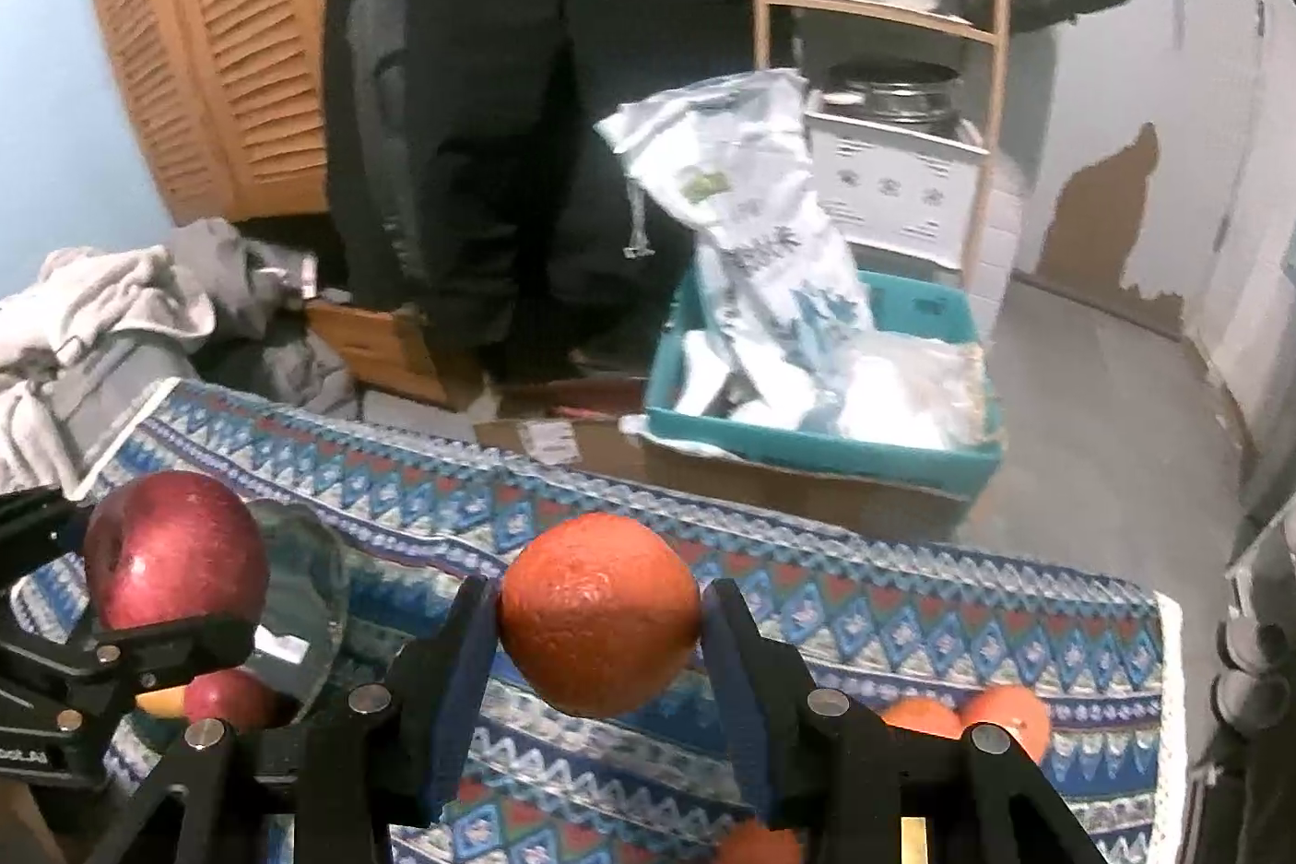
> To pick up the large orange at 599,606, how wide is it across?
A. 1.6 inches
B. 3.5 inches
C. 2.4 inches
A
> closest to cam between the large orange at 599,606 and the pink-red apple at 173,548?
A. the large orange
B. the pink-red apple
A
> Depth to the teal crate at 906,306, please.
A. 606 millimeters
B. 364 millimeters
A
